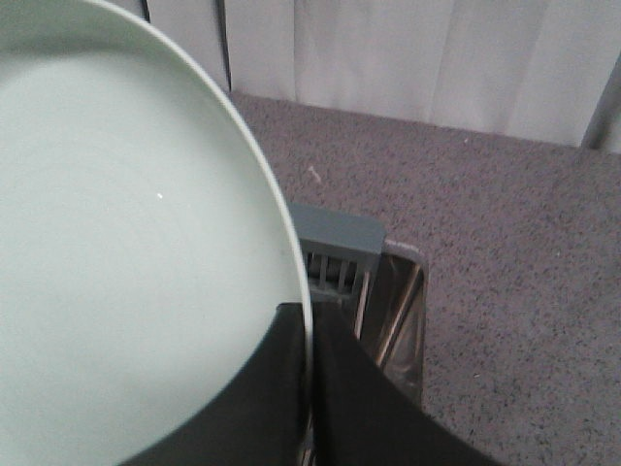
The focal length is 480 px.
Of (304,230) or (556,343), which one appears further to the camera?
(304,230)

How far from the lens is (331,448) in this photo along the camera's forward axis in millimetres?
68

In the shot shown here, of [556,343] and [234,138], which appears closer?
[234,138]

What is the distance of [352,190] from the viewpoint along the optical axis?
0.42 meters

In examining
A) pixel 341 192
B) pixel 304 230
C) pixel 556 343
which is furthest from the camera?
pixel 341 192

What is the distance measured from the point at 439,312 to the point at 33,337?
25.7 cm

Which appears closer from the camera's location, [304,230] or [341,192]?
[304,230]

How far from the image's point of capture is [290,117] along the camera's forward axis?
496 mm

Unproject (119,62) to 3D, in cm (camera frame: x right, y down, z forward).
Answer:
(-5.5, -4.5, 14.0)

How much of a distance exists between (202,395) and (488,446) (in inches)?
8.10

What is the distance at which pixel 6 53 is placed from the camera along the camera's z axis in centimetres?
14.9

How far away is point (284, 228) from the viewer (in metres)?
0.12

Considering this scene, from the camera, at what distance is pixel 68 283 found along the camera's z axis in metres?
0.15

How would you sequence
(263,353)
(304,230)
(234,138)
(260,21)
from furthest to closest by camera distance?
(260,21) → (304,230) → (234,138) → (263,353)

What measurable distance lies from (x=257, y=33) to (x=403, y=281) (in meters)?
0.28

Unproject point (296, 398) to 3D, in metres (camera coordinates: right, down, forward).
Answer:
(-0.003, 0.029, 0.079)

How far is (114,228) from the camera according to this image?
0.15 metres

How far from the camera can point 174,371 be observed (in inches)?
5.67

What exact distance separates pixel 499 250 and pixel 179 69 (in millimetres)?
317

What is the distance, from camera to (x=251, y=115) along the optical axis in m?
0.50

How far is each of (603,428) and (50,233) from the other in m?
0.31

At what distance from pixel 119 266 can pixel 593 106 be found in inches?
17.88

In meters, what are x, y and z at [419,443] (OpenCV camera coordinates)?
(0.014, 0.029, 0.064)
